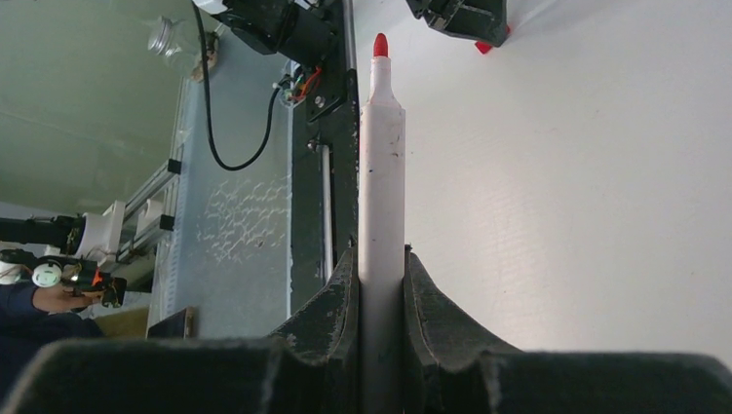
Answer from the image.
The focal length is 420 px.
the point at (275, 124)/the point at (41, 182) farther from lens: point at (41, 182)
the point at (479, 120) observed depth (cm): 35.6
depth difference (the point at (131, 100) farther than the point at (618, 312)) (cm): 134.3
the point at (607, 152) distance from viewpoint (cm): 27.0
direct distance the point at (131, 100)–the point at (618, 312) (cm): 174.3
